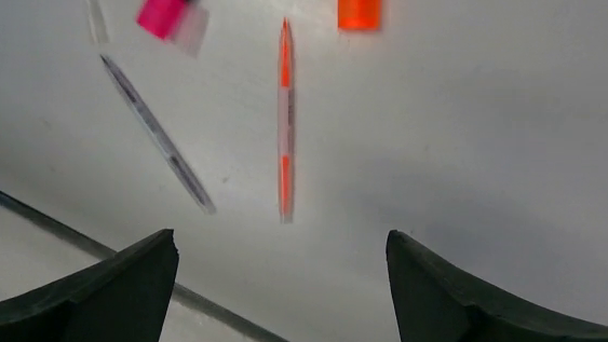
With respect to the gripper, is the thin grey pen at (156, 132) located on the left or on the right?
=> left
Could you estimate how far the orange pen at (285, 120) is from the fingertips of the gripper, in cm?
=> 16.7 cm
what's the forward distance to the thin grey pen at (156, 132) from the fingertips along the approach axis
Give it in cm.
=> 16.1 cm
